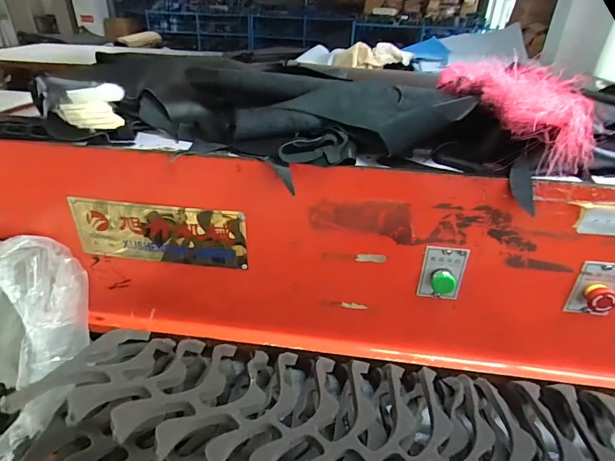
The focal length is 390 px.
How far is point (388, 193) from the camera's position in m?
0.512

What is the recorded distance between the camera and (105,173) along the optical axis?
1.904 ft

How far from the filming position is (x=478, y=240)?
0.525 meters

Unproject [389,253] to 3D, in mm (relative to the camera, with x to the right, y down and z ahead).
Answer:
(121, 33, 568)

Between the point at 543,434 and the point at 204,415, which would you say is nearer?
the point at 204,415

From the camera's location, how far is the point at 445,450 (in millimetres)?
519

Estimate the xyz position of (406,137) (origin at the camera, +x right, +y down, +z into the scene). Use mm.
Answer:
(127, -120, 496)

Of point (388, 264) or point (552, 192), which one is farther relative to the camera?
point (388, 264)

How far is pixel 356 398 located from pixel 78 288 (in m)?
0.475

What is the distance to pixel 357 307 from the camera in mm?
629

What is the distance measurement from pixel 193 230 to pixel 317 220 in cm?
20.1

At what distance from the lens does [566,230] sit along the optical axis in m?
0.497

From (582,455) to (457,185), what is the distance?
1.275 feet

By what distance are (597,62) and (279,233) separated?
205.7 centimetres

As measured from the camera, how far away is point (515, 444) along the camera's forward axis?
1.706ft

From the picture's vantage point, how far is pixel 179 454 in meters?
0.533

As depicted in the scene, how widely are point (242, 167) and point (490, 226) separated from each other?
1.122 ft

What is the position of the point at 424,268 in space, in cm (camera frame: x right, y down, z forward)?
(17.2, 5.5, 57.1)

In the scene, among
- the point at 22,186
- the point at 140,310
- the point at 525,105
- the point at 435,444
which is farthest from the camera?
the point at 140,310

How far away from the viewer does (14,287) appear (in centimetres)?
57.7

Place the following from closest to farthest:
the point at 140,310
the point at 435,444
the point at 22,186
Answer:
1. the point at 435,444
2. the point at 22,186
3. the point at 140,310

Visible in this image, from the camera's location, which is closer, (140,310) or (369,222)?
(369,222)

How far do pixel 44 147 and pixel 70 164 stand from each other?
41mm
